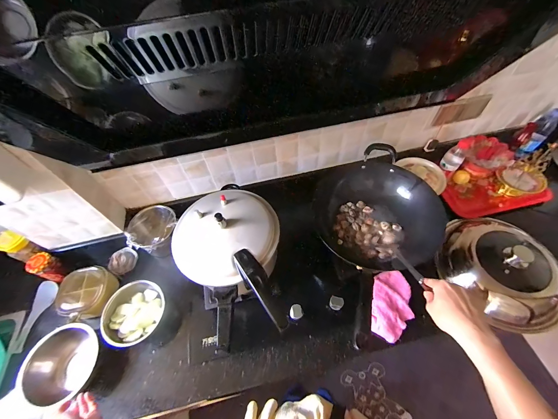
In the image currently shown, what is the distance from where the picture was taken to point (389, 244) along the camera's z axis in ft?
2.391

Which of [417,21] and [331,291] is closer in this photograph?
[417,21]

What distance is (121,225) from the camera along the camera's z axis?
33.49 inches

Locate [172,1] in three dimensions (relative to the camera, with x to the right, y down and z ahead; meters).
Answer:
(-0.152, -0.295, 0.353)

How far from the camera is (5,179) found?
0.552 m

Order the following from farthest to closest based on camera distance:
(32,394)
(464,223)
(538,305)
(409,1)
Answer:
(464,223) → (538,305) → (32,394) → (409,1)

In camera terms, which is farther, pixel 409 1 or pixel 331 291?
pixel 331 291

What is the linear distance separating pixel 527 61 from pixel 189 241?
45.14 inches

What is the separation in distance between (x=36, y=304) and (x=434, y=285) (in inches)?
43.77

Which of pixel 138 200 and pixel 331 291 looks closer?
pixel 331 291

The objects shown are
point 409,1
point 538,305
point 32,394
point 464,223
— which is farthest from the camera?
point 464,223

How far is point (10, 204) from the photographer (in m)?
0.618

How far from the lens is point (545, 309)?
0.693 metres

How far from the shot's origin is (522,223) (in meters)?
1.095

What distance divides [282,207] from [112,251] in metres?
0.627

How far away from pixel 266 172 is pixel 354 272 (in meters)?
0.432

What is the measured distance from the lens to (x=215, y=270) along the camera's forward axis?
0.607m

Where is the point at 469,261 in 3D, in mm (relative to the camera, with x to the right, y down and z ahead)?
(584, 161, 764)

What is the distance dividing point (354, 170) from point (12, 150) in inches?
34.07

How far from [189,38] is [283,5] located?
245 mm

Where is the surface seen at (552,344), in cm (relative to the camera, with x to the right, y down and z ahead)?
(157.6, 77.5, 143.3)

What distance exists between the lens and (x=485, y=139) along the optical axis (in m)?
0.949

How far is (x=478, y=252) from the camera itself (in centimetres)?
76.5
